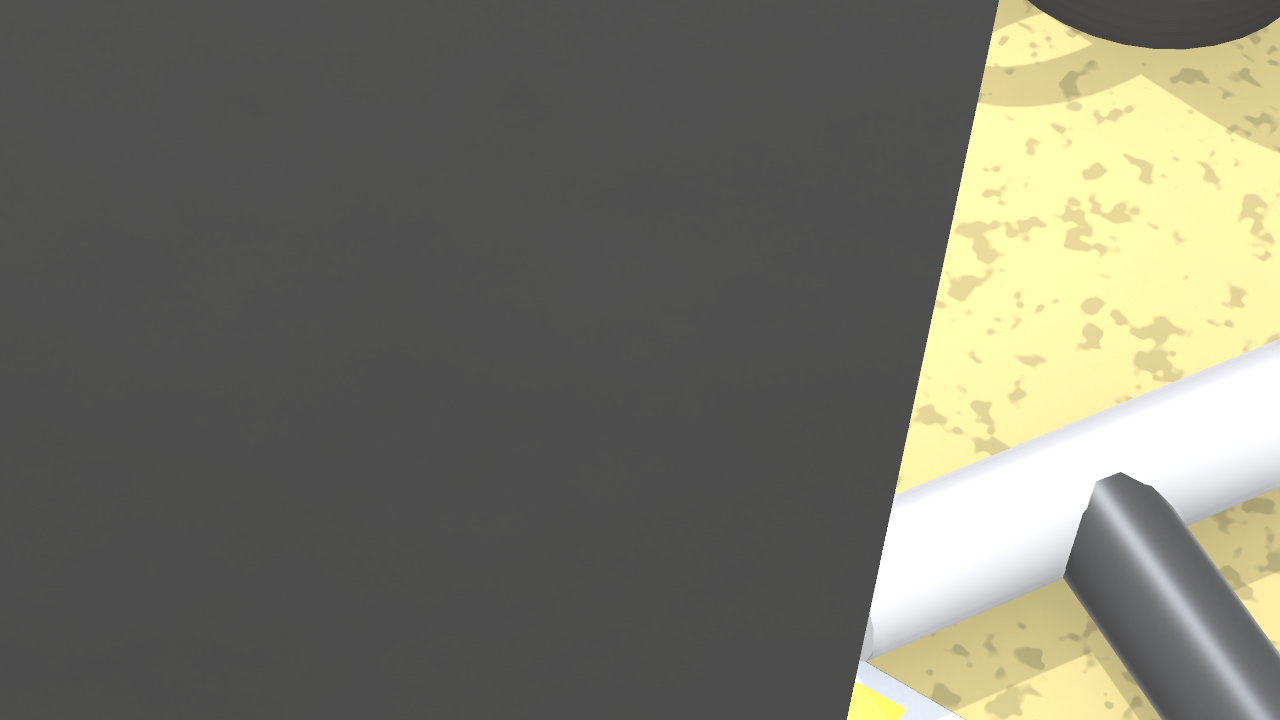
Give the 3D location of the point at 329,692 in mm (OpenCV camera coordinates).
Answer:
(-45, 49, 537)

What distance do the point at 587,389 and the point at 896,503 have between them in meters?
0.221

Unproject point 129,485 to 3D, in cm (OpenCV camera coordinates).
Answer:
(-6.9, 1.7, 49.4)

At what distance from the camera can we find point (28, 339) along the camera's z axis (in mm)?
468

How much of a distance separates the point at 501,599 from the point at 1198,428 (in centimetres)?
22.7

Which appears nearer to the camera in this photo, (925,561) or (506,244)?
(506,244)

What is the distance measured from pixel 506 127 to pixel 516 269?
0.089 feet

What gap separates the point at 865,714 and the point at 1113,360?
0.102 m

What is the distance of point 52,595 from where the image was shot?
1.688 feet

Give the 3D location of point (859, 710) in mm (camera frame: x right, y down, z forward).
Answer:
(41, 66, 692)

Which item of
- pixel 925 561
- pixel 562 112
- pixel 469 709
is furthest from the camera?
pixel 925 561

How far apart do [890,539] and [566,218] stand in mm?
245

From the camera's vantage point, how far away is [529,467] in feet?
1.616

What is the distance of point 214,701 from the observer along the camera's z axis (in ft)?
1.764

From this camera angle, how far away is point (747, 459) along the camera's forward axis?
492mm

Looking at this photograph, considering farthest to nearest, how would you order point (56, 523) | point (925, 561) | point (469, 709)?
point (925, 561), point (469, 709), point (56, 523)

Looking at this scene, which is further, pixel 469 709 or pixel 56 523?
pixel 469 709

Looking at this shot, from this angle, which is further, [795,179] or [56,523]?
[56,523]

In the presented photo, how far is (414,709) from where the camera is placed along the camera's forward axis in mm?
541

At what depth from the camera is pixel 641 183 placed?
0.446 m

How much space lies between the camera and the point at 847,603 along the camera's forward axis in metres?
0.521

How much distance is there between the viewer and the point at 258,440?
1.595ft

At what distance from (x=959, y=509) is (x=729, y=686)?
0.160 meters
